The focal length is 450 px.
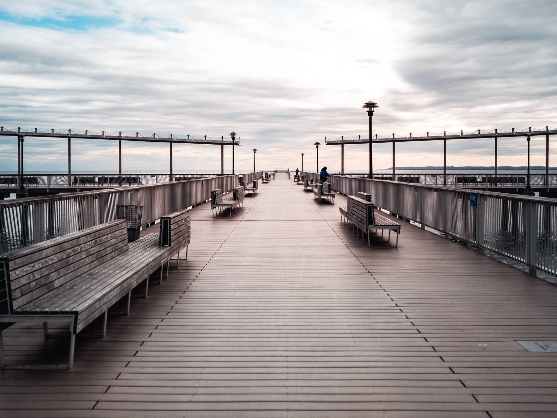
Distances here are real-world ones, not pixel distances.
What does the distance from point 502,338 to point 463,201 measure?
5595 millimetres

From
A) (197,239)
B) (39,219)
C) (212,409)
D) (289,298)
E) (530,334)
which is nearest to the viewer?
(212,409)

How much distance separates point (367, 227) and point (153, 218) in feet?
20.8

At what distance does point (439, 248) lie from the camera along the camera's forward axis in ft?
30.4

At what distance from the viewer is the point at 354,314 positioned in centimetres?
498

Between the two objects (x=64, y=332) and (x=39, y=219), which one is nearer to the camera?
(x=64, y=332)

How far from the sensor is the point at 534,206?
676 centimetres

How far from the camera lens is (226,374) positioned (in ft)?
11.5

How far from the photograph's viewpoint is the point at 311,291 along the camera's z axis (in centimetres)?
593

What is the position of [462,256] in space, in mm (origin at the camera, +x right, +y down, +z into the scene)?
(3374, 879, 8382)

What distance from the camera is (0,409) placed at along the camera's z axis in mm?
2961

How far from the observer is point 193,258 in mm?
8113

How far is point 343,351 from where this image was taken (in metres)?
3.95

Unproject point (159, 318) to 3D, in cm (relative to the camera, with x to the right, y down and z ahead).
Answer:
(-129, 118, 484)

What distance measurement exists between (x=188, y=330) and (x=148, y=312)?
32.2 inches

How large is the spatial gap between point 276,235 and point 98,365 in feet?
24.3

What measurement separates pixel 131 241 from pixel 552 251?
697 centimetres

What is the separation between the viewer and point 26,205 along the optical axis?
6340 mm

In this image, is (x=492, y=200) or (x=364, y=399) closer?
(x=364, y=399)

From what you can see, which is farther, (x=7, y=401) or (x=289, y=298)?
(x=289, y=298)

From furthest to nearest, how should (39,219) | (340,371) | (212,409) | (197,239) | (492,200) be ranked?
1. (197,239)
2. (492,200)
3. (39,219)
4. (340,371)
5. (212,409)

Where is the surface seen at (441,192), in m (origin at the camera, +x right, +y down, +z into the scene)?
(3.78, -0.39, 10.55)

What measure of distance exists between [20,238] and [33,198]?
0.82 m
